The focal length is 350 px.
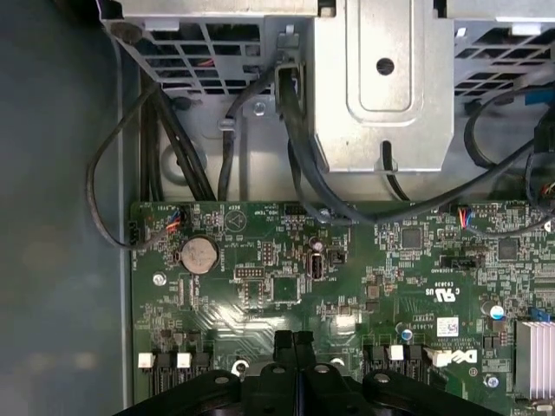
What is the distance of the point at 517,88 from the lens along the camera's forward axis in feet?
0.608

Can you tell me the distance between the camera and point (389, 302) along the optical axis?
0.201 meters

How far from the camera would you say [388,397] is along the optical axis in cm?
10.2

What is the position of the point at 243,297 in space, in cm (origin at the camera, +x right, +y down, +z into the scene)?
(-1.9, 4.9, 19.9)

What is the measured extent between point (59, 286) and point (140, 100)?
9.8 centimetres

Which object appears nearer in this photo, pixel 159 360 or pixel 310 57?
pixel 310 57

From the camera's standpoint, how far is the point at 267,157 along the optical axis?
0.694 feet

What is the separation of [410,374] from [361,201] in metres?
0.104

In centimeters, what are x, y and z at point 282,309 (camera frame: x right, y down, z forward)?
(0.4, 5.7, 19.9)

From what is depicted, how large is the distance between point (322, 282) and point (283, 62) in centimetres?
12.0

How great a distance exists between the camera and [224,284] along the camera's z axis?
19.8 centimetres

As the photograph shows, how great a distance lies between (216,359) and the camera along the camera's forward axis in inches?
7.82

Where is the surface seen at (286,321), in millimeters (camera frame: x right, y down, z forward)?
(6, 63, 200)

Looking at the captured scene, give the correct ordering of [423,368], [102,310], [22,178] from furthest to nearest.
1. [423,368]
2. [102,310]
3. [22,178]

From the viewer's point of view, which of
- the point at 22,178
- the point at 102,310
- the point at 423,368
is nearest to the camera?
the point at 22,178

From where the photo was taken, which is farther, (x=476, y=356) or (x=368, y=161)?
(x=476, y=356)

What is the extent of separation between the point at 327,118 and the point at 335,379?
0.277 ft

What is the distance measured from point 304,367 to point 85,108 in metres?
0.142

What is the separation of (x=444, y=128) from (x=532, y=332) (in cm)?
15.2

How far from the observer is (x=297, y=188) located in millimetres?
140

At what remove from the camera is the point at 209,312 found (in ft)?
0.651

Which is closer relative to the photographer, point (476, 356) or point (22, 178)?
point (22, 178)

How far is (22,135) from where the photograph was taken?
0.372 feet
